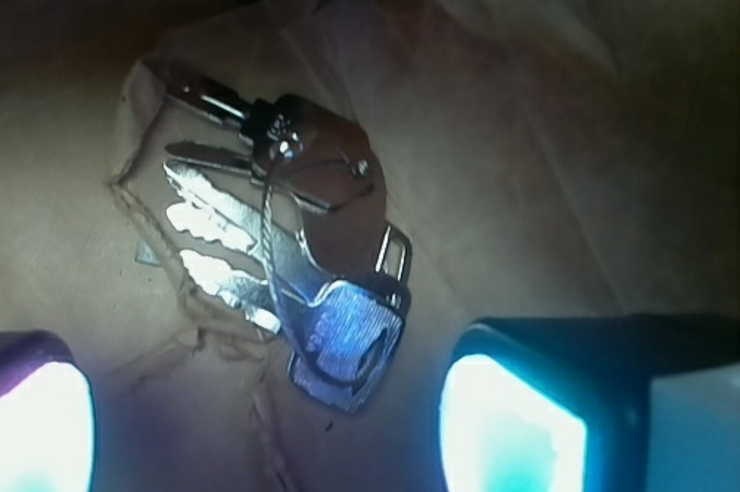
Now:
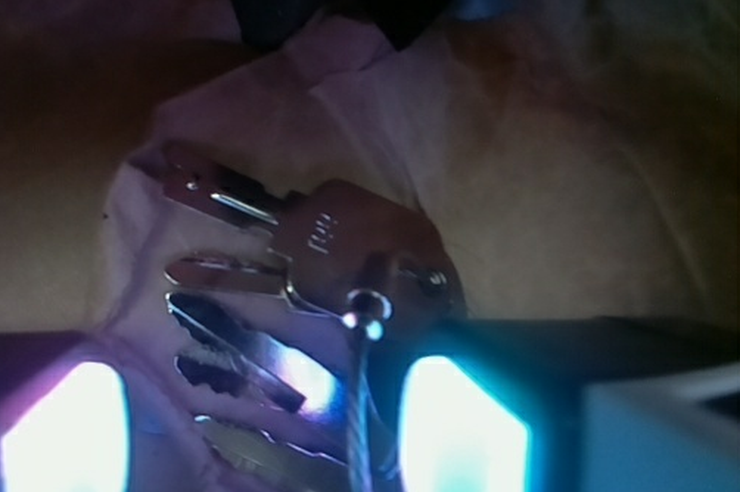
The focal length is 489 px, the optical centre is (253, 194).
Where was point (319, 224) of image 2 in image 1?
[277, 122]
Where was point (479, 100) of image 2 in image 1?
[398, 37]
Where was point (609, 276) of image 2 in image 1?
[496, 172]
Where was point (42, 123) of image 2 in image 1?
[83, 45]
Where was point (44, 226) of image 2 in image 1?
[81, 117]
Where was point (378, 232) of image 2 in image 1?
[322, 134]
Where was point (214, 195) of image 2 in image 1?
[203, 96]
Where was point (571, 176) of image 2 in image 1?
[466, 94]
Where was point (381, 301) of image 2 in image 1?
moved
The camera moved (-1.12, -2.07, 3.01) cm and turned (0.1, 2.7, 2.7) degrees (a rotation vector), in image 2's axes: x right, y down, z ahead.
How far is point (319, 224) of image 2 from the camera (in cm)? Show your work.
Same point in image 1: (277, 122)
Lens distortion: small
Corrected for the turn = (277, 122) rotated by (-0.1, -2.7, -2.7) degrees = (251, 122)
Parallax in y = 122 − 224 = -102 px
Pixels from centre = 122 − 194 = -72 px
Depth = (focal length × move down − pixels from centre × move ahead) ÷ parallax = (489 × (-2.07) − (-72) × 3.01) ÷ (-102) = (-1012.23 − (-216.72)) ÷ (-102) = -795.51 ÷ (-102) = 7.8 cm
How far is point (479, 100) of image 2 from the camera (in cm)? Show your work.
Same point in image 1: (398, 37)
Lens distortion: small
Corrected for the turn = (398, 37) rotated by (-0.1, -2.7, -2.7) degrees = (366, 34)
Parallax in x = 366 − 479 = -113 px
Pixels from centre = 366 − 253 = 113 px
Depth = (focal length × move right − pixels from centre × move ahead) ÷ parallax = (489 × (-1.12) − 113 × 3.01) ÷ (-113) = (-547.68 − 340.13) ÷ (-113) = -887.81 ÷ (-113) = 7.9 cm
